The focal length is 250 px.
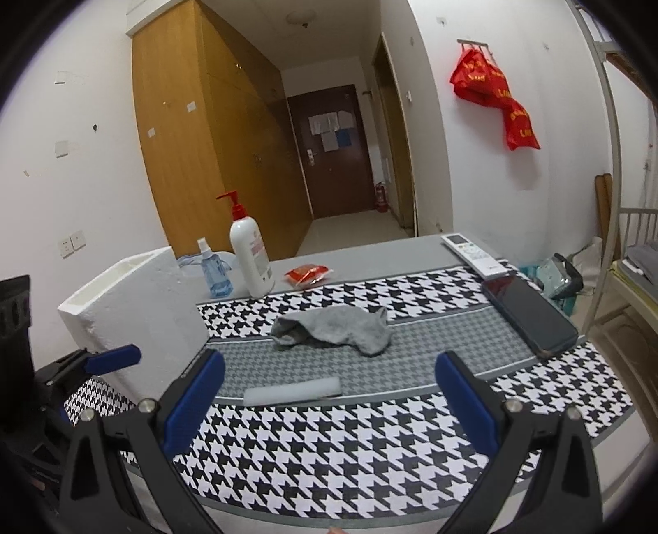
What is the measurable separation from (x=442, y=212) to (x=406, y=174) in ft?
4.460

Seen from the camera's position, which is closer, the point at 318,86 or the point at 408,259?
the point at 408,259

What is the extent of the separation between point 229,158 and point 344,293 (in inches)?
57.58

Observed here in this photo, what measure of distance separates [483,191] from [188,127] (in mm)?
1775

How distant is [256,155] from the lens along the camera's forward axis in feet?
6.233

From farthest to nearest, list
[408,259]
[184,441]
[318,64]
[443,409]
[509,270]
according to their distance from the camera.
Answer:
[318,64] → [408,259] → [509,270] → [443,409] → [184,441]

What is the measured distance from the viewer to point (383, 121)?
7.926 feet

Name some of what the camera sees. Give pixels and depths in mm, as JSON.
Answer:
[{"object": "white foam roll", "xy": [293, 390], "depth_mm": 243}, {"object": "white foam box", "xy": [135, 303], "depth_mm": 241}, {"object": "grey sock", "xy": [333, 329], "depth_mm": 317}, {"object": "pump bottle", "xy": [250, 255], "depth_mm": 420}, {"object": "houndstooth mat", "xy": [329, 452], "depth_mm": 182}, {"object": "phone", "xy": [530, 316], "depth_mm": 242}]

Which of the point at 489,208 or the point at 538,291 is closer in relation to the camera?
the point at 538,291

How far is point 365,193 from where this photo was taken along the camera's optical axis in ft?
12.293

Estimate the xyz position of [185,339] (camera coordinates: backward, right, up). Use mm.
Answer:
(-317, -210, -87)

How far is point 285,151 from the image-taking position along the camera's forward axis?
2.834m

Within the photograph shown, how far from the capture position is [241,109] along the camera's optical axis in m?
1.593

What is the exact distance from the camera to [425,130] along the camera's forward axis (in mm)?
1298

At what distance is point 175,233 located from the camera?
1509 millimetres

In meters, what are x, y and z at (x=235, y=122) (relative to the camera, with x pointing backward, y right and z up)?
(-1.493, -0.694, 1.153)

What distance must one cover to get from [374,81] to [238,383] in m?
3.246

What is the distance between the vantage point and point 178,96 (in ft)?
3.449
